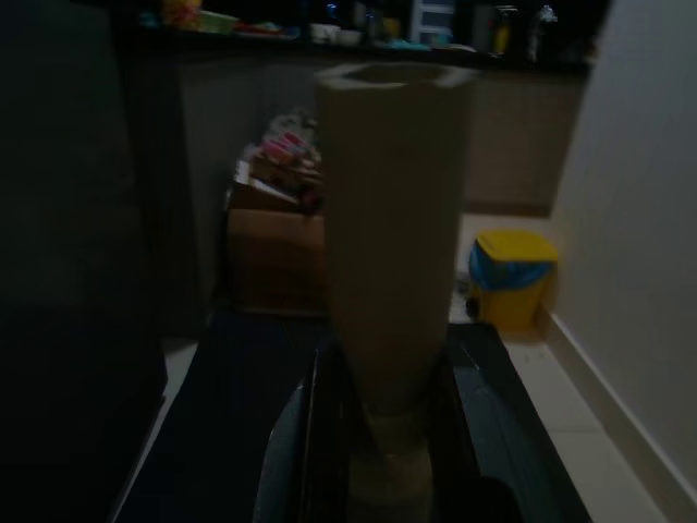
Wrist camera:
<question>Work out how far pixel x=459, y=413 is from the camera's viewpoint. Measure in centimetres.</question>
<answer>about 7.3cm</answer>
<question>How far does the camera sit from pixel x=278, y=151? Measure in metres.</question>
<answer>about 1.328m</answer>
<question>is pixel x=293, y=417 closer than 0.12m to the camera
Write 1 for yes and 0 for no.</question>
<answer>1</answer>
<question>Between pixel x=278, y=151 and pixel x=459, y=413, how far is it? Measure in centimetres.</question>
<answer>about 132.1cm</answer>
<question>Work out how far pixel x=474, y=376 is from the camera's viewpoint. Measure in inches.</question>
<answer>about 3.1in</answer>
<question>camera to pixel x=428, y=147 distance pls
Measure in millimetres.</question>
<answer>about 62mm</answer>
